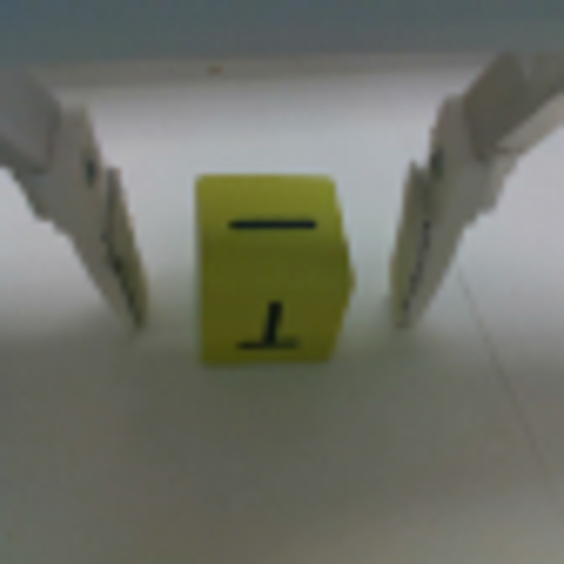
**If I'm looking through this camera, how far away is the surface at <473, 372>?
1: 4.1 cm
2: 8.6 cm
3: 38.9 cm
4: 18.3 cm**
4

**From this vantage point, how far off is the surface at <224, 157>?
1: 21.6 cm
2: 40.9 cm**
1

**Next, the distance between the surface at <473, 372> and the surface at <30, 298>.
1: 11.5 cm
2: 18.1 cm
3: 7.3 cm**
1

